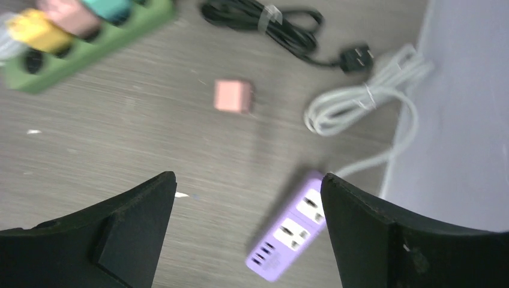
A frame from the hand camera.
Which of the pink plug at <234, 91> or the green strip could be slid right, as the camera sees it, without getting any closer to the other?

the pink plug

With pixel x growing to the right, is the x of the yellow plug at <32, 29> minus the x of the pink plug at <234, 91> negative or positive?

negative

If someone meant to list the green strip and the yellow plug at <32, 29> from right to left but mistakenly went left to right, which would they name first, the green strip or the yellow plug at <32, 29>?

the yellow plug

